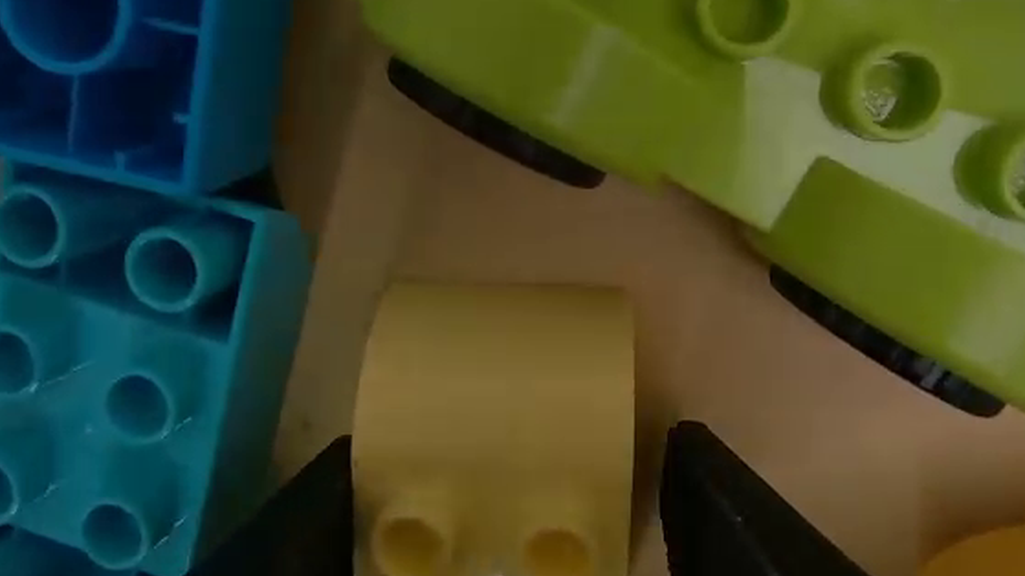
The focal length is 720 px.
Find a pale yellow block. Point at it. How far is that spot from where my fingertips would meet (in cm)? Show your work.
Where the fingertips would meet: at (525, 470), depth: about 9.5 cm
Pale yellow block: at (492, 450), depth: about 8.0 cm
Forward = object depth - fingertip depth = 8.0 - 9.5 = -1.5 cm
Right of the fingertips: about -0.4 cm
Down from the fingertips: about -0.8 cm
Total distance = sqrt(forward^2 + right^2 + down^2) = sqrt((-1.5)^2 + (-0.4)^2 + (-0.8)^2) = 1.7 cm
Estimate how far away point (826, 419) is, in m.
0.10
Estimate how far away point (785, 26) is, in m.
0.07
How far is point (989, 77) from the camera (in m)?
0.07
